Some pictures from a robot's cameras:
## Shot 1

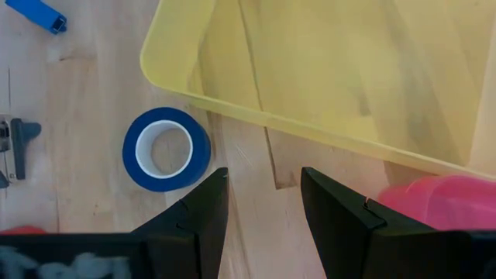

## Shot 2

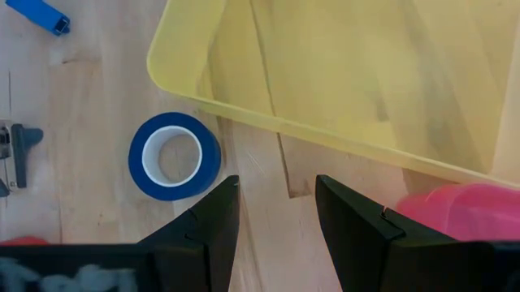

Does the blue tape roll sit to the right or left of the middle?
left
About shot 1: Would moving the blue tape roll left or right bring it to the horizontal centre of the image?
right
